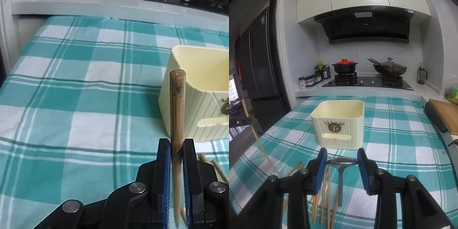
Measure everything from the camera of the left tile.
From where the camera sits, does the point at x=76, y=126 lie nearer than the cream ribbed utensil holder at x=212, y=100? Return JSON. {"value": false}
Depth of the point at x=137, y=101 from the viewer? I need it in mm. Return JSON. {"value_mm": 422}
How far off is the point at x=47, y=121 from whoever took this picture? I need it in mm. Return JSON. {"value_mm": 373}
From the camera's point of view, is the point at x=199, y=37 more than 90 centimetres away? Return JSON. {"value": false}
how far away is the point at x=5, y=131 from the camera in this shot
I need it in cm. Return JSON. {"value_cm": 34.9}
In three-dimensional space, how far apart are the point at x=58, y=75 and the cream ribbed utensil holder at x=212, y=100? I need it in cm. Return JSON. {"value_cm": 32.5}
